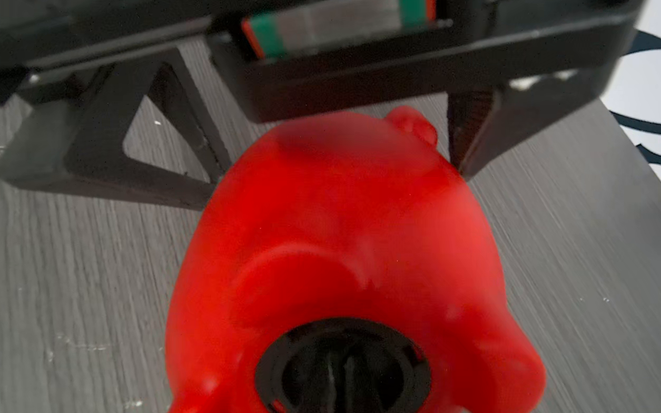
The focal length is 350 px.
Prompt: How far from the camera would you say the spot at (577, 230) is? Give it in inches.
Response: 11.0 in

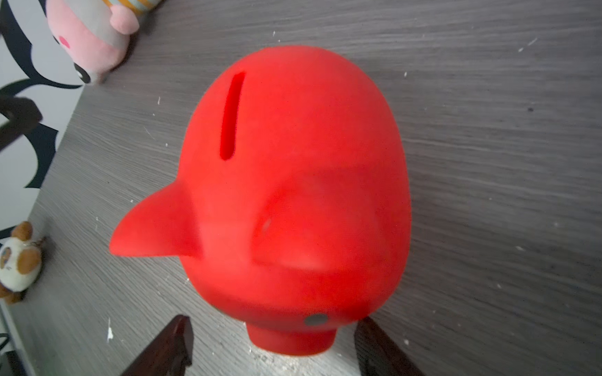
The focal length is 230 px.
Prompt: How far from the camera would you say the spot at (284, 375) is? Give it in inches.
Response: 5.6 in

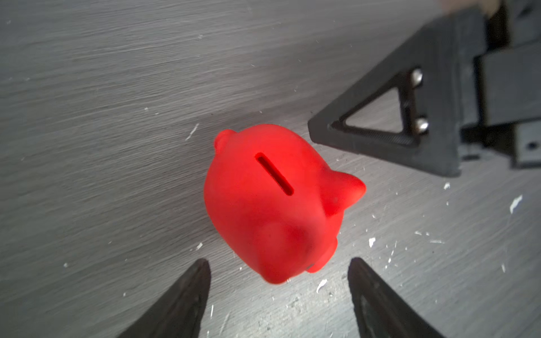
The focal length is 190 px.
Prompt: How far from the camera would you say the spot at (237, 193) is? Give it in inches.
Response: 4.5 in

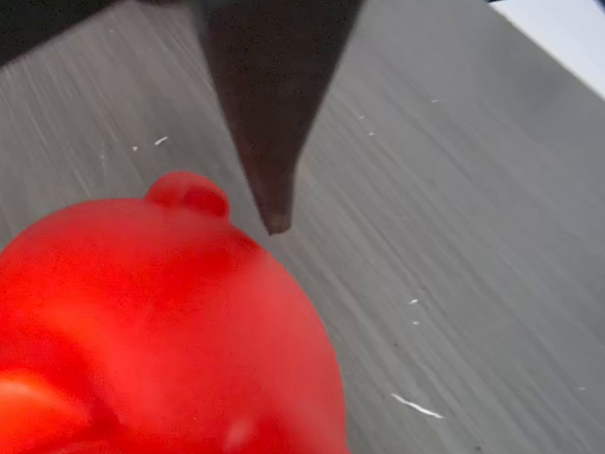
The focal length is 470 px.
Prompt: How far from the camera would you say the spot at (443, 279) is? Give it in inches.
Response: 11.3 in

